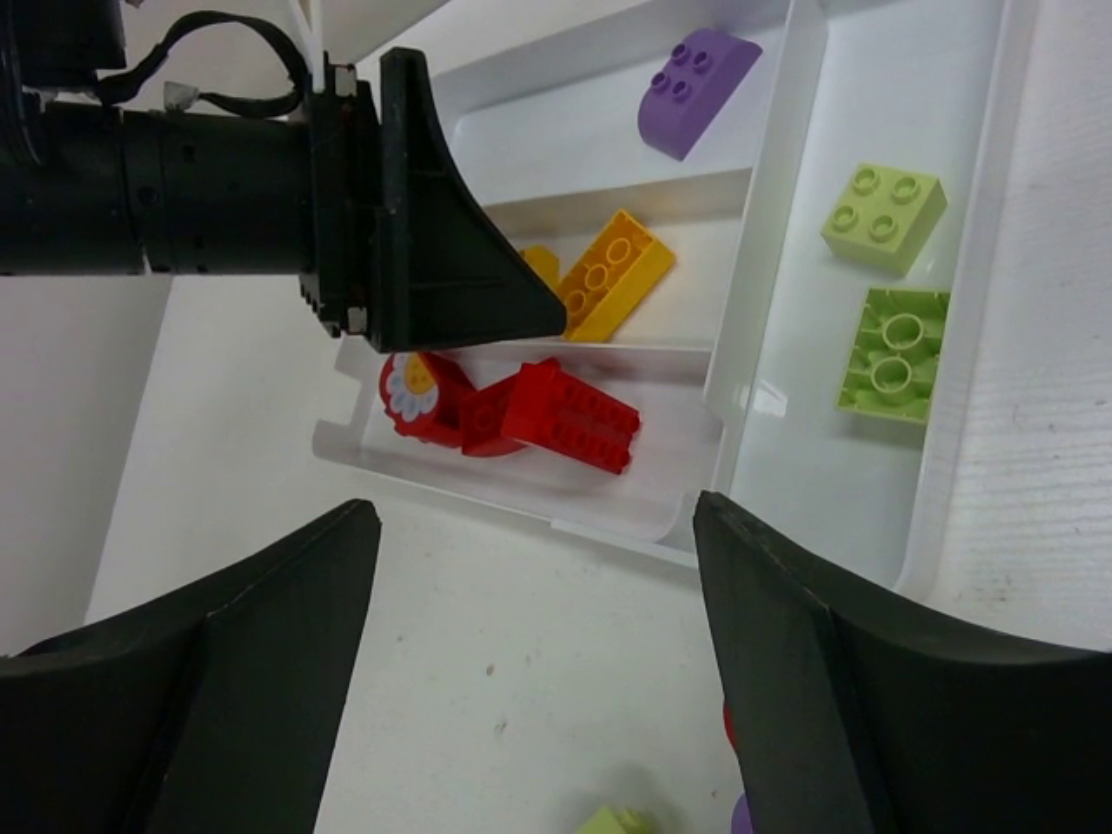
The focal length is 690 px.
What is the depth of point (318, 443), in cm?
42.1
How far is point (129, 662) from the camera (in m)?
0.066
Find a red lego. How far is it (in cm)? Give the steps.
Pixel: (558, 412)
Opposite edges: (561, 453), (585, 384)
Size in pixels = sqrt((585 - 561)^2 + (453 - 384)^2) = 73 px
True size ≈ 3.0 cm
Distance from the camera = focal length * true size / size in pixels = 690 * 3.0 / 73 = 28.4 cm
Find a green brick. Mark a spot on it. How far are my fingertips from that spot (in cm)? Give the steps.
Where the fingertips would meet: at (535, 510), depth ≈ 14.9 cm
Green brick: at (881, 221), depth ≈ 25.3 cm
Ahead = object depth - fingertip depth = 25.3 - 14.9 = 10.4 cm
Right of the fingertips ≈ 12.5 cm
Down from the fingertips ≈ -9.3 cm
Distance = sqrt(ahead^2 + right^2 + down^2) = sqrt(10.4^2 + 12.5^2 + (-9.3)^2) = 18.7 cm
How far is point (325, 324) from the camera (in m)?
0.254
